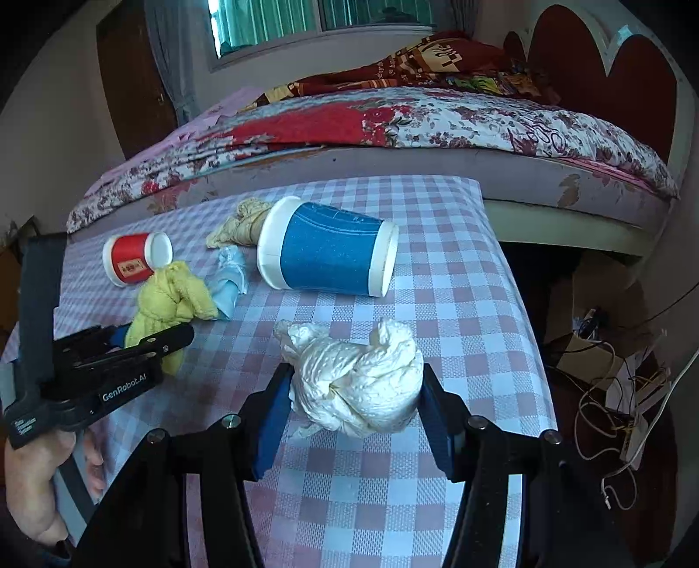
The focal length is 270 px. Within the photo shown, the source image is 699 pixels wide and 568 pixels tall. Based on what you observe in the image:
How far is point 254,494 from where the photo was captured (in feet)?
0.365

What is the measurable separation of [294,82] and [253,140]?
85.4 cm

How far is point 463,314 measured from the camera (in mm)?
172

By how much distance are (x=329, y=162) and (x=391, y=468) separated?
416mm

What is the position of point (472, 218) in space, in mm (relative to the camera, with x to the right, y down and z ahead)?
(126, -87, 250)

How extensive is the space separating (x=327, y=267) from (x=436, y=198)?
18.7 centimetres

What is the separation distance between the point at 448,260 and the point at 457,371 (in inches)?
3.93

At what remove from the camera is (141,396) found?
15.9cm

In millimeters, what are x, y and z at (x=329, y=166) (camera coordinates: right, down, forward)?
(-36, -218, 394)

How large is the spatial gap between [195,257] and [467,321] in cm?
29.1

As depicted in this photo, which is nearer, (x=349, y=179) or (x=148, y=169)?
(x=349, y=179)

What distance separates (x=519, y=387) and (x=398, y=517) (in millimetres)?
99

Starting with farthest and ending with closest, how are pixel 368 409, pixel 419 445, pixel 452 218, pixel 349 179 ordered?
pixel 349 179, pixel 452 218, pixel 419 445, pixel 368 409

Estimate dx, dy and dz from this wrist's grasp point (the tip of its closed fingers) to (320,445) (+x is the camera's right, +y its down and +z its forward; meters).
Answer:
(-0.018, 0.041, 0.000)

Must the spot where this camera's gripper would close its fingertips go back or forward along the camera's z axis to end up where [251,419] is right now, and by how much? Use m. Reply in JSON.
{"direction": "back", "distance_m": 0.054}

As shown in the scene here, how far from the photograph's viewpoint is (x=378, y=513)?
3.93 inches

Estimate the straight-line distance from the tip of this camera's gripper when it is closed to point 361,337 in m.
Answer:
0.046

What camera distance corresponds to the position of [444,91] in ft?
2.088

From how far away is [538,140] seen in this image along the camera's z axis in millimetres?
311

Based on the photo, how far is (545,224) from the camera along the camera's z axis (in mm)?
430

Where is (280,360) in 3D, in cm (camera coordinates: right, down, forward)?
(-4.7, 3.9, 16.9)

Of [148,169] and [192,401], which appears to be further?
[148,169]

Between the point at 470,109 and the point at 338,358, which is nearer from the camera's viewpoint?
the point at 338,358

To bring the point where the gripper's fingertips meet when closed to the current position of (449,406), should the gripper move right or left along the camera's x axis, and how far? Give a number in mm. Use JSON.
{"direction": "right", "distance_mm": 32}

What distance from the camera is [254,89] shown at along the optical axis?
3.760 feet

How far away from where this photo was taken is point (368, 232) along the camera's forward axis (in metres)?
0.160

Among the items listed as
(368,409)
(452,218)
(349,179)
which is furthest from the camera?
(349,179)
